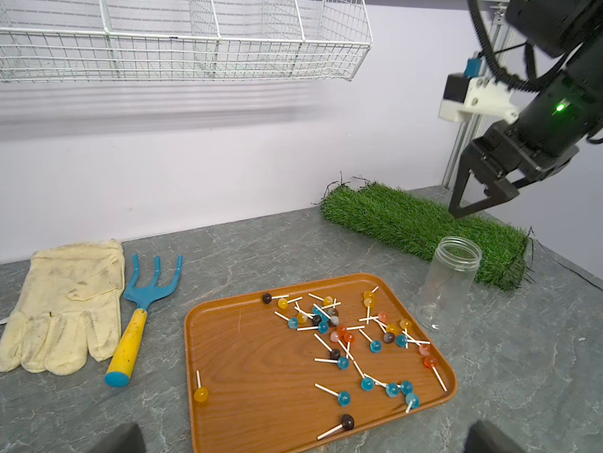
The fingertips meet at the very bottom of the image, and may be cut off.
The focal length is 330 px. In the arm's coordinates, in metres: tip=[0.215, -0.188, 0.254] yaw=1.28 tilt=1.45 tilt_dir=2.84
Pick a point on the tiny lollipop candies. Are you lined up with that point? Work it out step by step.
Tiny lollipop candies: pixel (350, 341)
Going straight down, the gripper lands: below the image
Offset right in the image ~ 0.089 m
Offset up in the image ~ 0.249 m
Image right, in the arm's axes = (cos(yaw), sin(yaw)) = (cos(1.28), sin(1.28)) = (0.287, 0.958)
Image up, in the arm's axes = (-sin(yaw), cos(yaw)) = (-0.958, 0.287)
Move = offset right * image right + offset up * image up = 0.089 * (0.287, 0.958) + 0.249 * (-0.958, 0.287) = (-0.213, 0.157) m
Target = tip + move = (0.215, -0.188) + (-0.213, 0.157) = (0.002, -0.031) m
Length of the move = sqrt((-0.213)**2 + 0.157**2) = 0.265 m
Lined up (within 0.02 m)? 0.265 >= 0.02, so no
